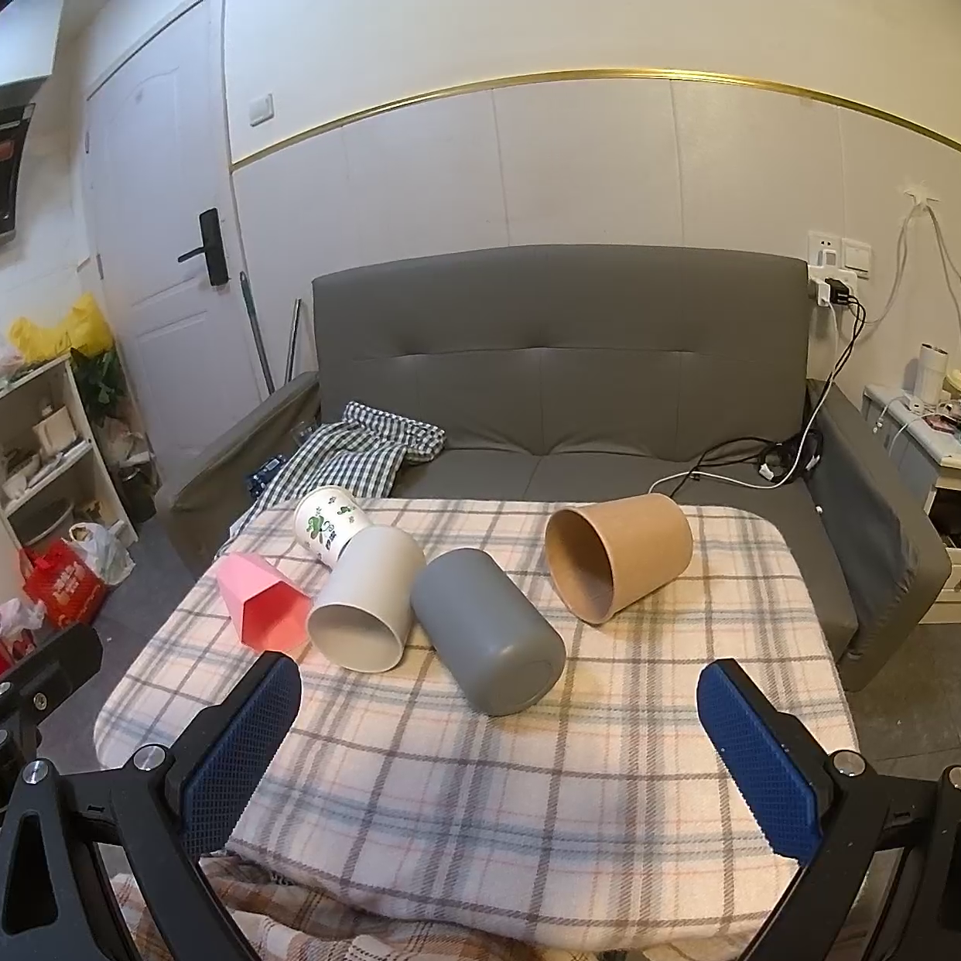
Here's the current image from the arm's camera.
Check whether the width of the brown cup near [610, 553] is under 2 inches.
No
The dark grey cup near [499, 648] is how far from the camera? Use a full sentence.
Relative to the camera, the dark grey cup near [499, 648] sits at a depth of 10.4 inches.
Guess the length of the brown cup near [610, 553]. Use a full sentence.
End to end, the brown cup near [610, 553] spans about 4.5 inches.
